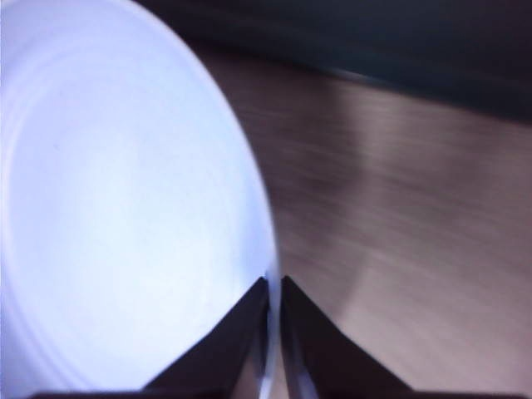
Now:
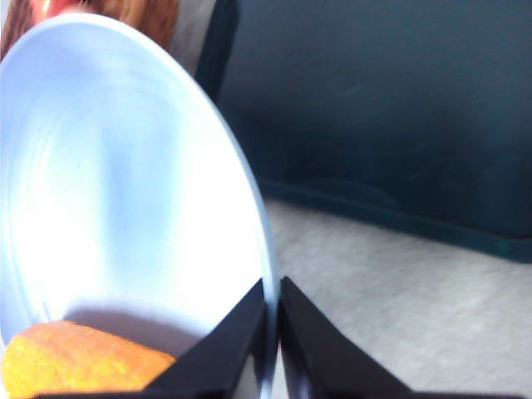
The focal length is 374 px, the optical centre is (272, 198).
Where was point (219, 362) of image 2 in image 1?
on the gripper
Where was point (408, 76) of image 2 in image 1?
out of view
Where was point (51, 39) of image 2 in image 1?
out of view
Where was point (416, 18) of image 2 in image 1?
out of view
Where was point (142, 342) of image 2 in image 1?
out of view
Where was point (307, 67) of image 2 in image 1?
out of view
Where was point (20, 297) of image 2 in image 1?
out of view
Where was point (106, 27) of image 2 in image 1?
out of view
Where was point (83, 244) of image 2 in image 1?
out of view
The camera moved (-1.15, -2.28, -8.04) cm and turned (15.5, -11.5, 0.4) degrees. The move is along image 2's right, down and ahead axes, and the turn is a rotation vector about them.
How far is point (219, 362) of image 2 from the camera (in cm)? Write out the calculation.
Same point in image 1: it moves with the camera, so can't triangulate
Depth by eye ~ 7.3 cm
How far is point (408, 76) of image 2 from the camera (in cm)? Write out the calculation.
Same point in image 1: out of view, so can't triangulate
Depth by eye ~ 22.6 cm
